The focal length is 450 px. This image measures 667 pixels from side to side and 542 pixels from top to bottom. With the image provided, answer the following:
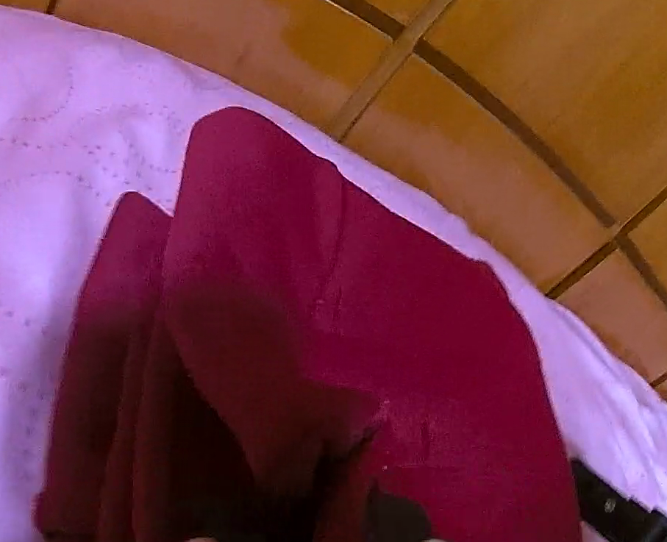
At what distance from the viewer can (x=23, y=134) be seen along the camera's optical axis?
8.47 inches

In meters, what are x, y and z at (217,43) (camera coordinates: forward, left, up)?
(0.452, 0.124, 0.261)

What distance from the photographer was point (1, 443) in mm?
120

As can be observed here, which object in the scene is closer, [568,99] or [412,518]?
[412,518]

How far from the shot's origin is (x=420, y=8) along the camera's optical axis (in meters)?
0.418

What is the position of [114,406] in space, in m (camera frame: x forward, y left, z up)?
(0.145, 0.080, -0.047)

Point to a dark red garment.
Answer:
(351,319)

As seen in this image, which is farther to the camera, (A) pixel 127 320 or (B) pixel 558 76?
(B) pixel 558 76

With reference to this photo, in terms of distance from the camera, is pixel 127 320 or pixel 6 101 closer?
pixel 127 320

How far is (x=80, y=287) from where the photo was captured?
0.183 metres

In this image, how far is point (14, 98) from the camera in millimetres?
229

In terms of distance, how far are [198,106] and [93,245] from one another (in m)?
0.185

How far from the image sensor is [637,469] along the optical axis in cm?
43.4

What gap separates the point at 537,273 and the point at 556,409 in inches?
10.94

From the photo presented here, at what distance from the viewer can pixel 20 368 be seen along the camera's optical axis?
0.142 m

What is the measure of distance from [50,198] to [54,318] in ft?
0.243

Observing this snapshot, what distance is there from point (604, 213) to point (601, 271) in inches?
4.09

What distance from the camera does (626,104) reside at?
0.444 metres
